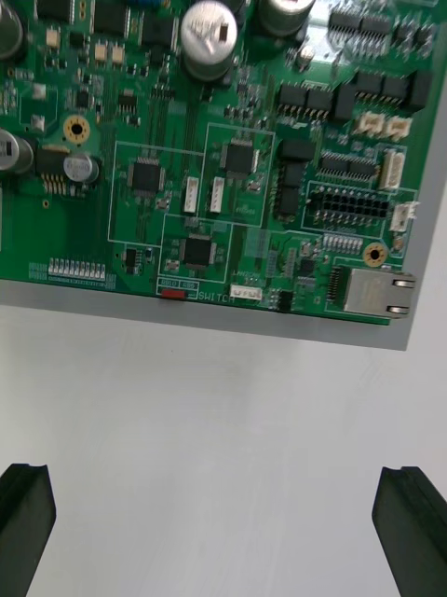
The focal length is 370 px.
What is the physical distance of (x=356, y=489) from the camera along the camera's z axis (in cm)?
31.0

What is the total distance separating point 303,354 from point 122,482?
0.583 feet

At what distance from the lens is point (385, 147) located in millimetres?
138

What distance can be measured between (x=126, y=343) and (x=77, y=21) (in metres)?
0.195

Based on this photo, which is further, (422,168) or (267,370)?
(267,370)

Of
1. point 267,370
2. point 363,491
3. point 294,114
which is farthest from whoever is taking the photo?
point 363,491

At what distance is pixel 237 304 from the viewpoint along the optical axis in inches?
5.86

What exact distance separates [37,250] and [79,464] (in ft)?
0.700

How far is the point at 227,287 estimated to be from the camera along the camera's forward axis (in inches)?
5.80

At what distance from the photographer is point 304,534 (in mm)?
315

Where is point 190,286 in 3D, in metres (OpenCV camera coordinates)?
(-0.011, -0.005, 0.147)

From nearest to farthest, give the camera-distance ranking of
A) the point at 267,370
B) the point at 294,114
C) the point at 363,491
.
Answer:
the point at 294,114, the point at 267,370, the point at 363,491

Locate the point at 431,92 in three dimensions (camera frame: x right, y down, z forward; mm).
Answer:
(79, -77, 135)

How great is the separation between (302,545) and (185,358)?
0.201 metres

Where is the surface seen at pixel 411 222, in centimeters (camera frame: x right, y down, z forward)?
(7.7, -3.1, 14.5)

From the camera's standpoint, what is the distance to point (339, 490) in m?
0.310

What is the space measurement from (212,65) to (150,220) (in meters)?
0.057

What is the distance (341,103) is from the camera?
13.0 cm

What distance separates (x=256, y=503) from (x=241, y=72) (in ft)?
1.013

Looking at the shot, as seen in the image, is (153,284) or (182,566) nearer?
(153,284)

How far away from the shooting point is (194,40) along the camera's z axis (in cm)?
11.6

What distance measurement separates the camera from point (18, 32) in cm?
12.1
